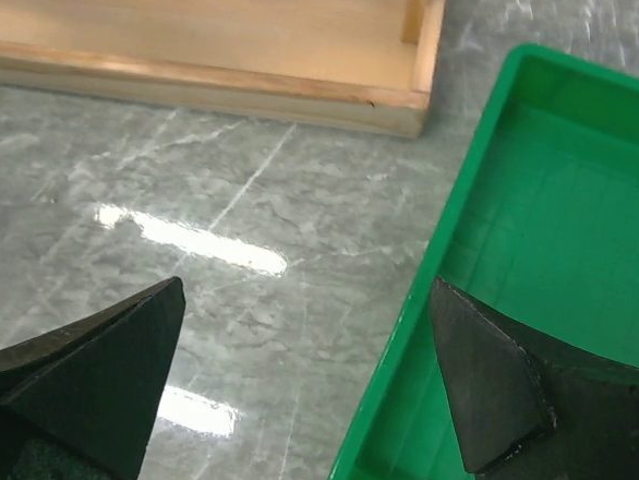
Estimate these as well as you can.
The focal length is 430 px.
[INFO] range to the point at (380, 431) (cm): 33.3
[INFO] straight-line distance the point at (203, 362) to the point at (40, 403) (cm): 29.8
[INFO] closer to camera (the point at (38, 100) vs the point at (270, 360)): point at (270, 360)
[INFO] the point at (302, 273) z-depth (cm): 37.0
